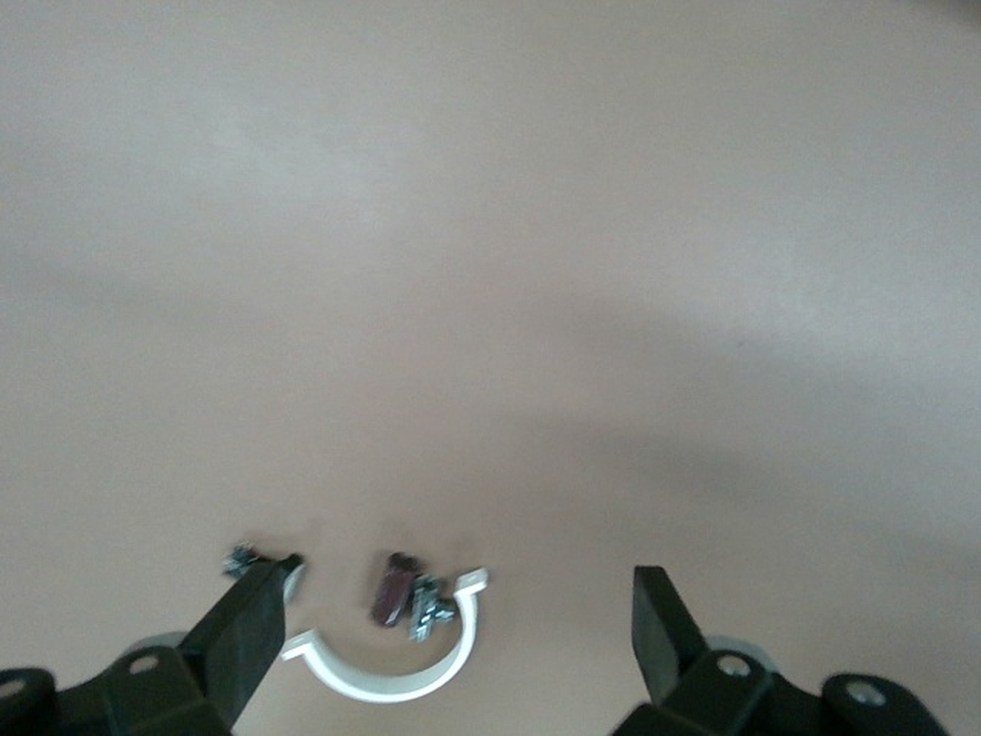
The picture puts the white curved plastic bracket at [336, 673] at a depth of 55 cm.
